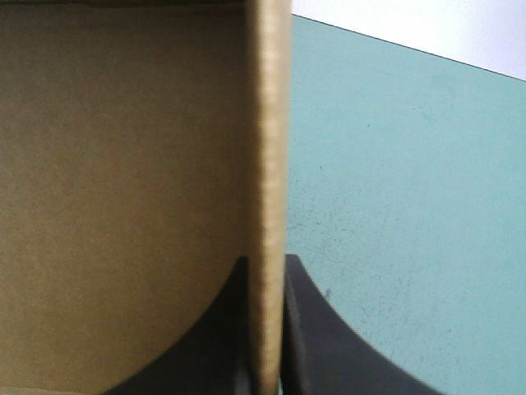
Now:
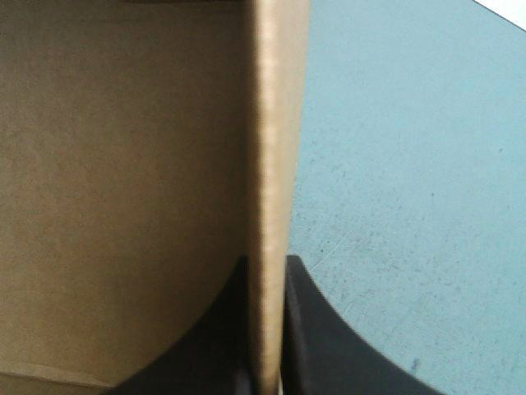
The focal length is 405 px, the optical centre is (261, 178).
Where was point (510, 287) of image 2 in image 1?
[393, 222]
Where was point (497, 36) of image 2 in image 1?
[349, 45]
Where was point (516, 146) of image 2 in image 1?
[378, 119]
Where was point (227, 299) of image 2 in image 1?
on the gripper
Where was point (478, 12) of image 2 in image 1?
[331, 31]
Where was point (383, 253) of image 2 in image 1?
[288, 216]
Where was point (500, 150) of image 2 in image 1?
[366, 124]
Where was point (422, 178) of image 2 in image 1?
[309, 156]
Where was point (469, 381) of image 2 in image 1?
[374, 298]
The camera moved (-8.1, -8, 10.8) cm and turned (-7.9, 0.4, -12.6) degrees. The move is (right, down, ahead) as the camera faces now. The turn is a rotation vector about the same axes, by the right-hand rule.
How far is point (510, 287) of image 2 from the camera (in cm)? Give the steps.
Match in image 1: (393, 222)
Lens distortion: small
Without the rotation = (393, 222) rotated by (7.9, -0.4, 12.6) degrees = (382, 193)
Parallax in x = 382 - 510 = -128 px
Pixels from centre = 382 - 261 = 121 px
Depth = (focal length × move right - pixels from centre × move ahead) / parallax = (405 × (-8.1) - 121 × 10.8) / (-128) = (-3280.5 - 1306.8) / (-128) = -4587.3 / (-128) = 35.8 cm
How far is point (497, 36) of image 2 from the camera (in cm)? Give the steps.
Match in image 1: (349, 45)
Lens distortion: small
Without the rotation = (349, 45) rotated by (7.9, -0.4, 12.6) degrees = (385, 4)
Parallax in x = 385 - 497 = -112 px
Pixels from centre = 385 - 261 = 124 px
Depth = (focal length × move right - pixels from centre × move ahead) / parallax = (405 × (-8.1) - 124 × 10.8) / (-112) = (-3280.5 - 1339.2) / (-112) = -4619.7 / (-112) = 41.2 cm
